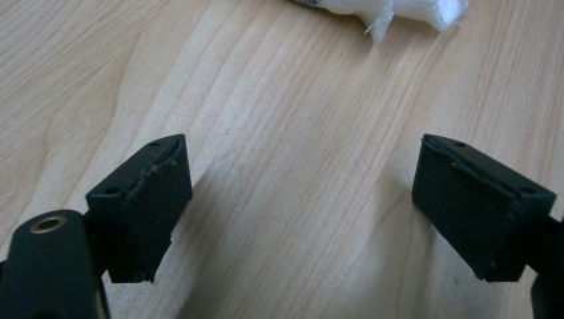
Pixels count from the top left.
how about the point at <95, 17>, is it farther than 6 cm from the camera
Yes or no?

yes

distance camera the point at <333, 114>
[centimetres] Reply in plain English.

The point at <333, 114> sits about 11.4 cm away.

is the camera less than 8 cm away from the point at <262, 71>
Yes or no?

no

Which object has the greater depth, the point at <234, 290> or the point at <236, 95>? Reply in plain English.

The more distant is the point at <236, 95>.

depth of the point at <196, 176>
[centimetres] Reply in plain English.

10.2 cm.

Camera distance of the point at <237, 133> (centimetres)? Reply in plain English.

That's 11.0 cm.

Measure the straight-line distance from the point at <236, 95> to the point at <95, 17>. [centimetres] Reply in plain English.

My estimate is 8.4 cm.

